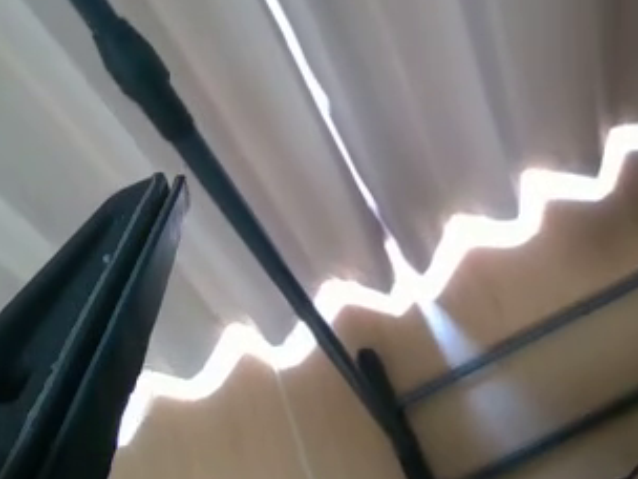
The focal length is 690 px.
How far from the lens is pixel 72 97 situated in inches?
28.79

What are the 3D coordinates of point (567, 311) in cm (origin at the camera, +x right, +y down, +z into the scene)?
(40.4, 11.7, 107.2)

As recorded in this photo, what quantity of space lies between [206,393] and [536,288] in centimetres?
59.2

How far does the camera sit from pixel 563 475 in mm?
959

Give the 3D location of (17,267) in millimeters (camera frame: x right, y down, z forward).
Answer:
(-366, 34, 873)

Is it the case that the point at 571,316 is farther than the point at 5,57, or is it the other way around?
the point at 571,316

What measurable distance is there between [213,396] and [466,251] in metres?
0.502

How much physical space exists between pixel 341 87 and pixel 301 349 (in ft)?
1.741

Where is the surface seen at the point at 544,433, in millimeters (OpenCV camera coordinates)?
(339, 291, 997)

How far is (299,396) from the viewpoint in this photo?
115.3cm

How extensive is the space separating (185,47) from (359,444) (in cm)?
66.3

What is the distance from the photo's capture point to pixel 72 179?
2.657ft

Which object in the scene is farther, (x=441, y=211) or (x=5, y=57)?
(x=441, y=211)

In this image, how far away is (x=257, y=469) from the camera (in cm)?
111.2

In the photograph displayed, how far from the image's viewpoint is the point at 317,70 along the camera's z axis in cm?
78.9

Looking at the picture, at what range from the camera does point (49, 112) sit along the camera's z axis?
739mm

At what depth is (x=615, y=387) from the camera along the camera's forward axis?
3.250 ft

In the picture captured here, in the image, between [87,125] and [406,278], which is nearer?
[87,125]

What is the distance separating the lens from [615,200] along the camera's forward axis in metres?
1.130

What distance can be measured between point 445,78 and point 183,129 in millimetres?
441

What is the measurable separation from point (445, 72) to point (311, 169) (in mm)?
215
